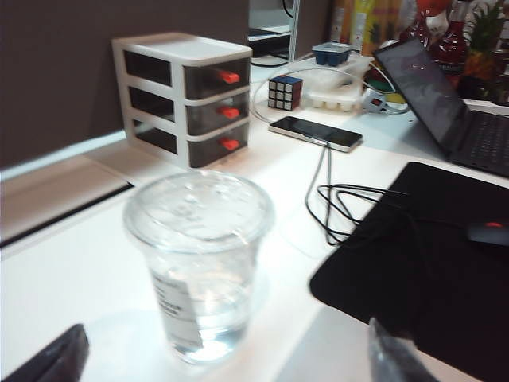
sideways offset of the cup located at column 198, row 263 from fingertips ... 3 centimeters left.
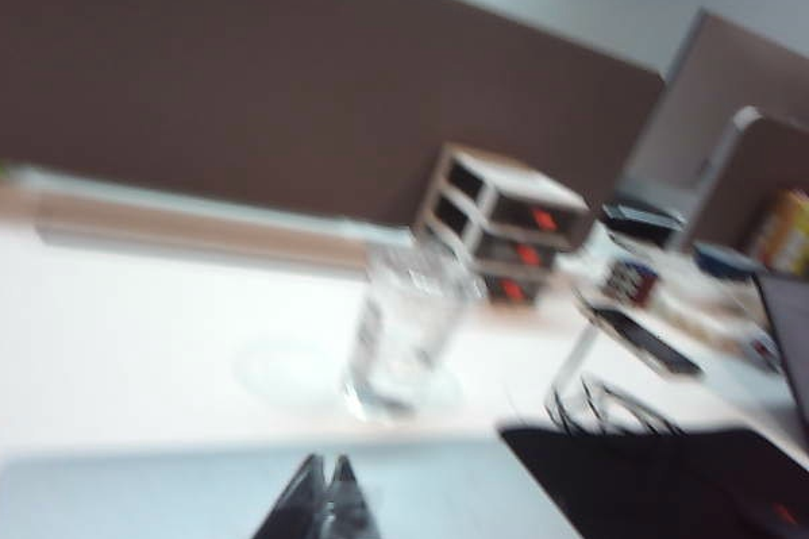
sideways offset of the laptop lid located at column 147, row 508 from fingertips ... 11 centimeters left.
